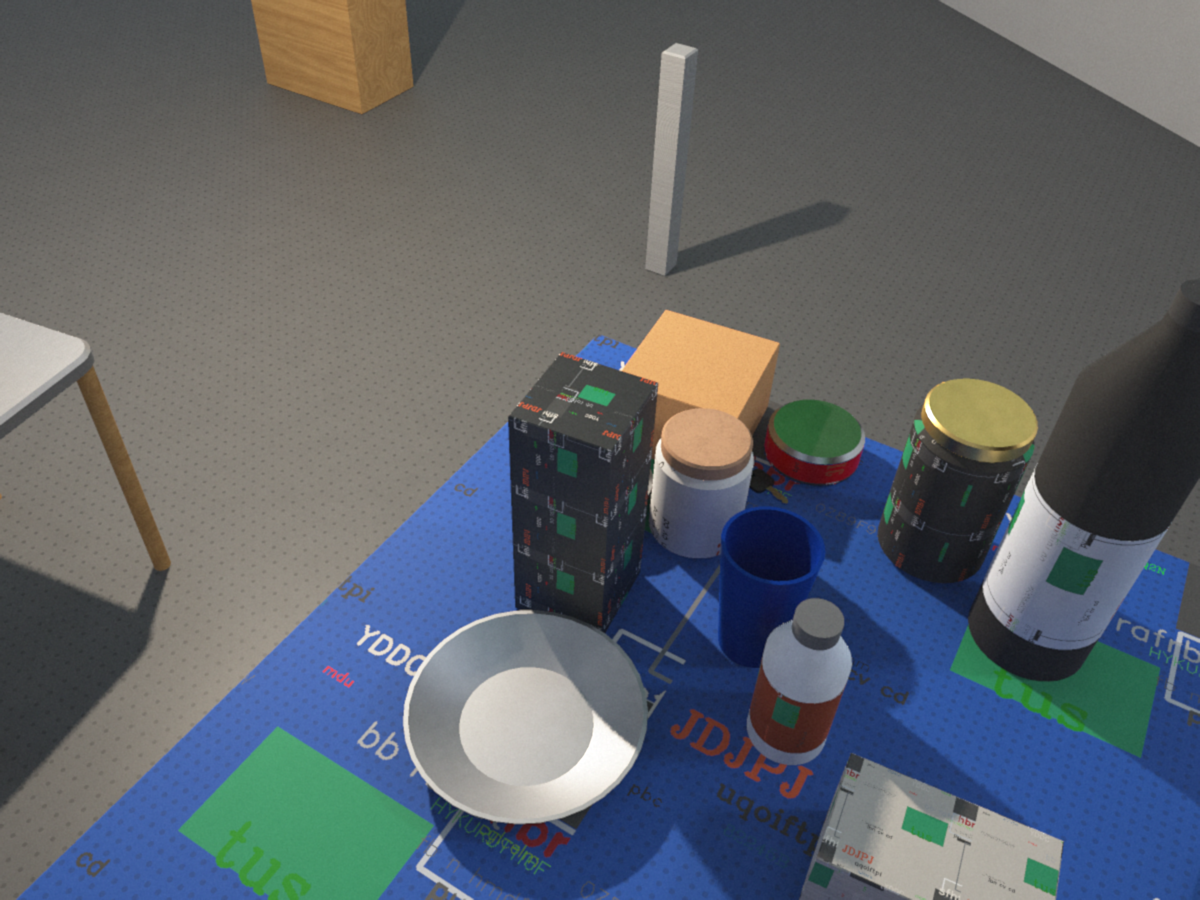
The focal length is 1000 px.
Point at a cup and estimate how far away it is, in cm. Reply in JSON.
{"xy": [768, 557], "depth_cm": 72.9}
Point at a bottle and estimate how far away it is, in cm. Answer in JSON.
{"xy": [800, 684], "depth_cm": 61.8}
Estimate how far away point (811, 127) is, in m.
3.048
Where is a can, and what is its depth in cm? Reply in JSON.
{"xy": [814, 442], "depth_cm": 86.5}
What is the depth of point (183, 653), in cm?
158.4
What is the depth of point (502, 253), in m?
2.470
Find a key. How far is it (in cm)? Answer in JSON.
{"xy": [765, 484], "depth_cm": 87.1}
